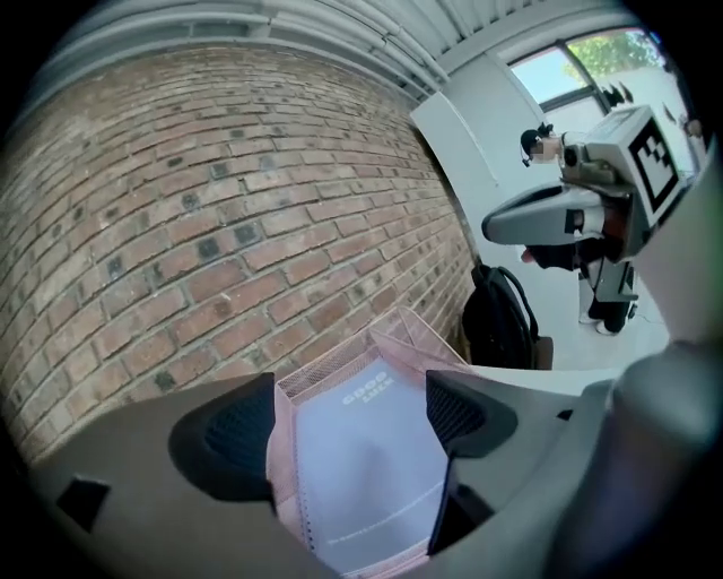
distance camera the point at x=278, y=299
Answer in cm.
The point at x=278, y=299 sits about 33.1 centimetres away.
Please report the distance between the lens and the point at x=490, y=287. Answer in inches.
The point at x=490, y=287 sits about 19.4 inches away.
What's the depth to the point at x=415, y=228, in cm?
It's about 66.3 centimetres away.
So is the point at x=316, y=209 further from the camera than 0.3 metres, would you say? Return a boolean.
true
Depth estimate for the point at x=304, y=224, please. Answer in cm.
The camera is 38.5 centimetres from the point at x=304, y=224.
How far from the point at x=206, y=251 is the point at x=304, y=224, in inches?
8.7 inches or so.
